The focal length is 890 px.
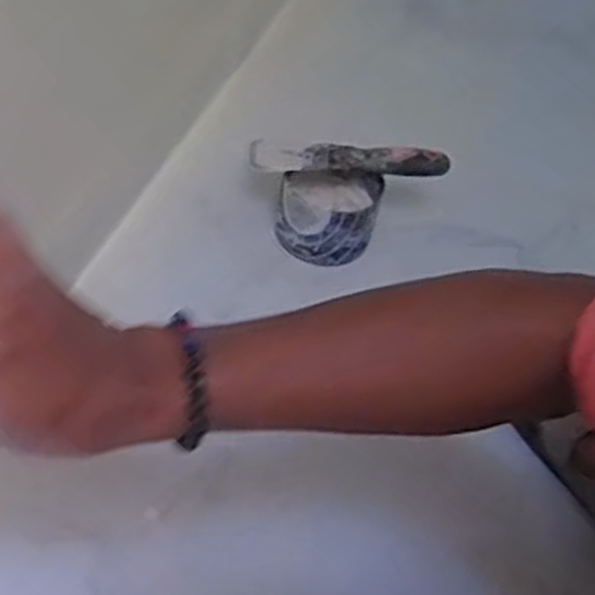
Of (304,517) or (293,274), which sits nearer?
(304,517)

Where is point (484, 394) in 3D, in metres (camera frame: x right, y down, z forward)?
(0.087, 0.045, 0.427)

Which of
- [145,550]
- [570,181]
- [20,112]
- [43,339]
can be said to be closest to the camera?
[43,339]

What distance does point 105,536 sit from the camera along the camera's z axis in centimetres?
68.7

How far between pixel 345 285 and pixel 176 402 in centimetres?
51.6

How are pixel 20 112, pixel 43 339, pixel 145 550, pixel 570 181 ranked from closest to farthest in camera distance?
pixel 43 339 < pixel 145 550 < pixel 20 112 < pixel 570 181

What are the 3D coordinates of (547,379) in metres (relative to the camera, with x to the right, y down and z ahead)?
(0.116, 0.038, 0.427)

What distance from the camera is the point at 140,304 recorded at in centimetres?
89.7

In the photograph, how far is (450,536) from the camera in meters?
0.743

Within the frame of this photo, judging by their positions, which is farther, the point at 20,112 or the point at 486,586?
the point at 20,112

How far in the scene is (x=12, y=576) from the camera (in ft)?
2.110

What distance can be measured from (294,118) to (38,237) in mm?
449

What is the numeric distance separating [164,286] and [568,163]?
52.3cm

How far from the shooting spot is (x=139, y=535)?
27.38 inches

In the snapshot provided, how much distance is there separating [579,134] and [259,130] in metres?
0.405

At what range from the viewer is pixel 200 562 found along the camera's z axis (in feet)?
2.286

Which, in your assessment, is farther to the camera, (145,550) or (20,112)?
(20,112)

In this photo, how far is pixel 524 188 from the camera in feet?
3.675

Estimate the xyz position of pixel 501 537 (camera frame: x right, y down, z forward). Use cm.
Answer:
(16.5, 19.4, 74.9)

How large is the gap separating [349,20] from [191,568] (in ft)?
2.364

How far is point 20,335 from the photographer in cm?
35.6

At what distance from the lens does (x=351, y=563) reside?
2.367 ft

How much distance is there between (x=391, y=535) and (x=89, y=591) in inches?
9.47
